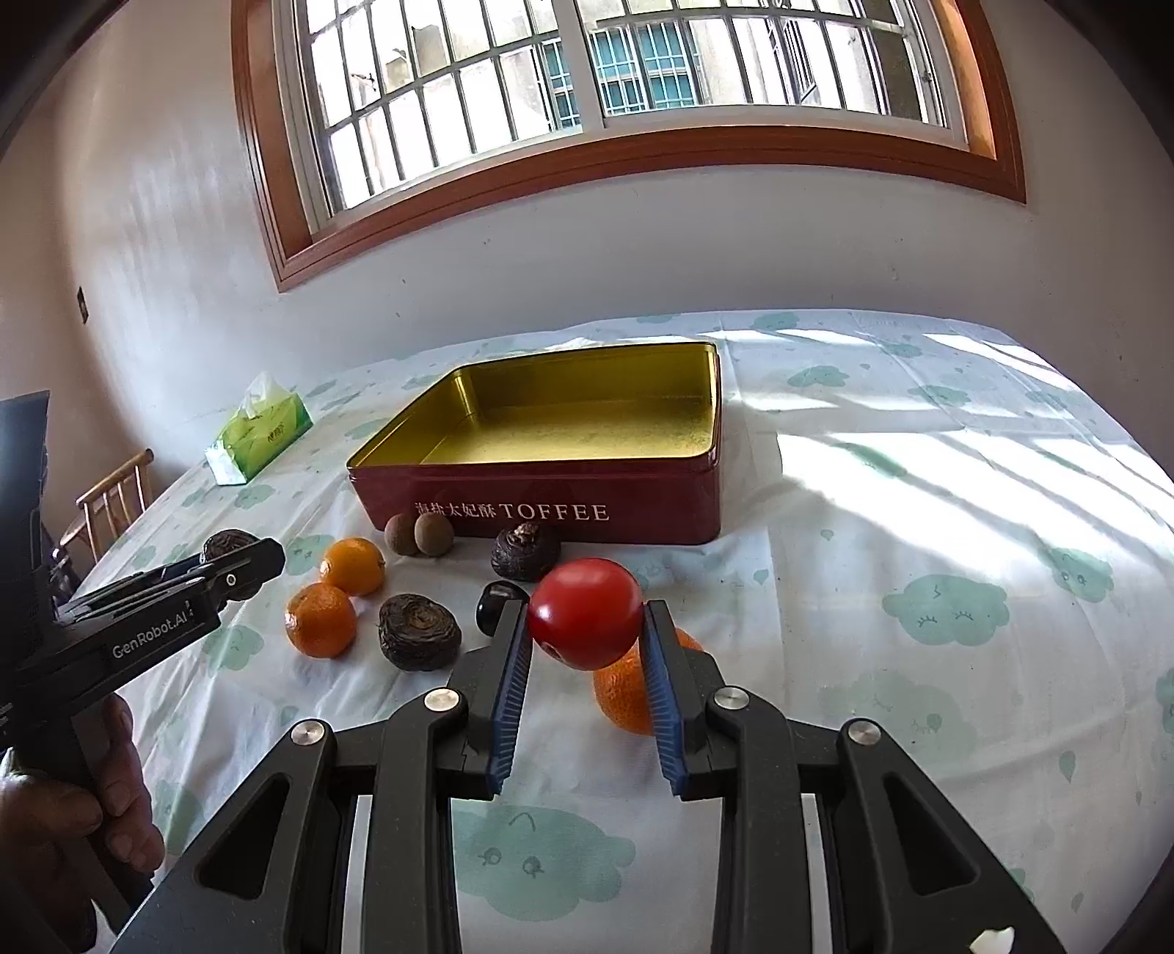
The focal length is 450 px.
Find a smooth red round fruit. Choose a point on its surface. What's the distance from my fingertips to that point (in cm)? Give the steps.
Where the fingertips would meet: at (587, 624), depth ≈ 12.9 cm
Smooth red round fruit: at (585, 610), depth ≈ 10.8 cm
Forward = object depth - fingertip depth = 10.8 - 12.9 = -2.1 cm
Right of the fingertips ≈ -0.1 cm
Down from the fingertips ≈ -0.9 cm
Distance = √(forward² + right² + down²) = √((-2.1)² + (-0.1)² + (-0.9)²) = 2.3 cm
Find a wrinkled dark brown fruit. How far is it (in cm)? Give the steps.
Pixel: (523, 551)
Edges: (492, 548), (558, 554)
Span in pixels = √((558 - 492)² + (554 - 548)²) = 66 px
Real span ≈ 3.4 cm
Depth = focal length × real span / span in pixels = 450 × 3.4 / 66 = 23.2 cm
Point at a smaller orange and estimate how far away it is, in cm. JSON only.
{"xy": [352, 564], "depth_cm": 22.5}
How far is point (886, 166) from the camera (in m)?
0.43
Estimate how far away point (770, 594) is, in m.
0.19
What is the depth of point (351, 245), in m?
0.72
